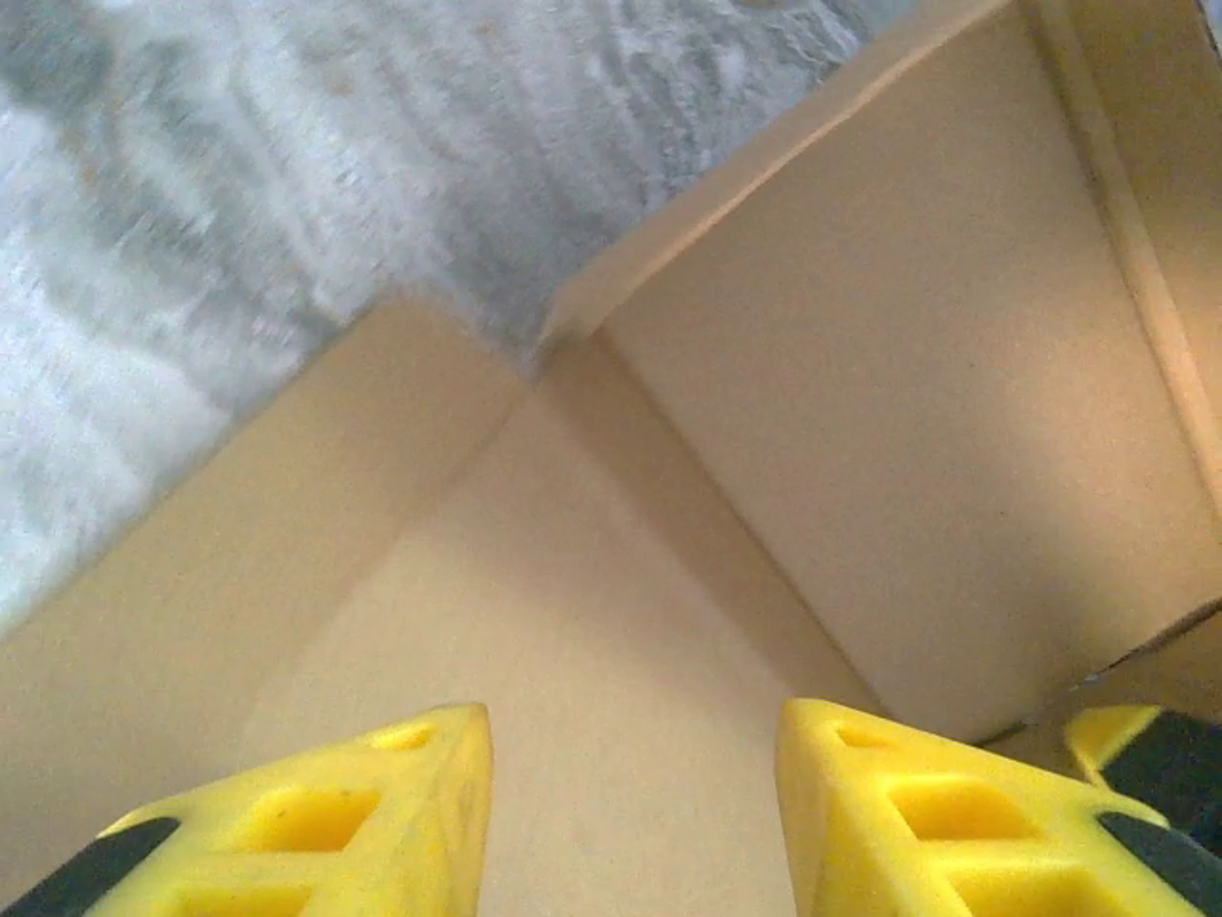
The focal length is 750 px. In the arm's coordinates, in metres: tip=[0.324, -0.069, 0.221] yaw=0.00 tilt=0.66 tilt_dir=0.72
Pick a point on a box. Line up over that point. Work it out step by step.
Box: at (863, 434)
Going straight down, the gripper lands at: (347, 544)
Offset right in the picture ≈ 0.160 m
Offset up in the picture ≈ 0.038 m
Picture right, in the arm's axes = (cos(yaw), sin(yaw)) = (cos(0.00), sin(0.00)) = (1.000, 0.000)
Picture up, in the arm's axes = (-sin(yaw), cos(yaw)) = (0.000, 1.000)
Move = offset right × picture right + offset up × picture up = 0.160 × (1.000, 0.000) + 0.038 × (0.000, 1.000) = (0.160, 0.038) m
Goal = tip + move = (0.324, -0.069) + (0.160, 0.038) = (0.484, -0.031) m
Length of the move = √(0.160² + 0.038²) = 0.164 m
Already lined up (within 0.02 m)? 0.164 ≥ 0.02, so no
